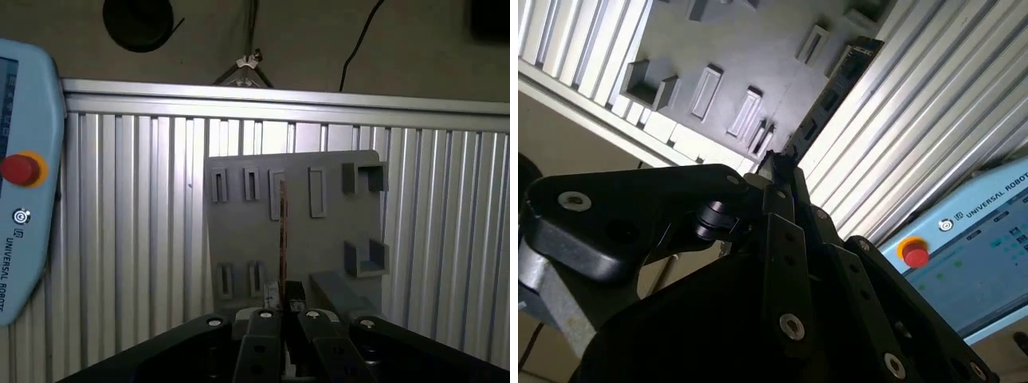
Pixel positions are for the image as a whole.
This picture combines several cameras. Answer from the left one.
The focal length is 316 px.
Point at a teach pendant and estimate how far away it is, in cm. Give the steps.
Pixel: (24, 199)
Edges: (33, 45), (33, 290)
Size in the image = 290 - 45 = 245 px
True size ≈ 25.1 cm
Distance = focal length · true size / size in the image = 316 · 25.1 / 245 = 32.4 cm
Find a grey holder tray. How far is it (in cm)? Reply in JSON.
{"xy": [318, 239], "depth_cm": 37.5}
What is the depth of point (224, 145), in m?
0.365
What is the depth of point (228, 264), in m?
0.368
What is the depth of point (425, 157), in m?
0.387
